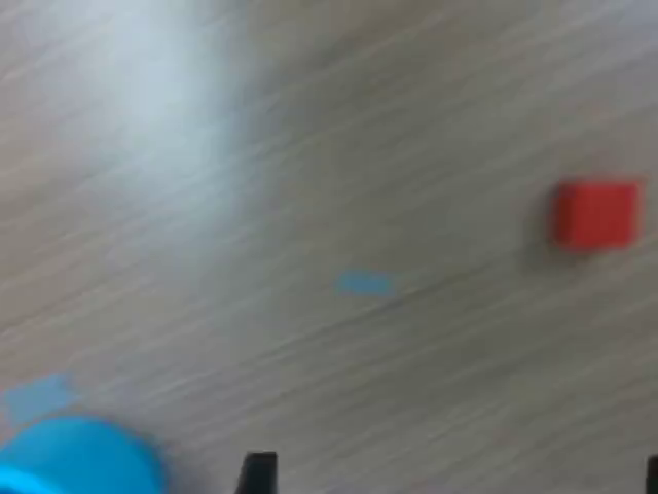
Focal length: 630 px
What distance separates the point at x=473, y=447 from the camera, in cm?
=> 29 cm
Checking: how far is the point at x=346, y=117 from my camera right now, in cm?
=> 28 cm
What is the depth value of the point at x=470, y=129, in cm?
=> 27 cm
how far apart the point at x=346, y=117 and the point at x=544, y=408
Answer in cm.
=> 16 cm
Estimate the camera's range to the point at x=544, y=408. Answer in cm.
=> 29 cm
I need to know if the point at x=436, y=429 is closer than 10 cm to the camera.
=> Nope
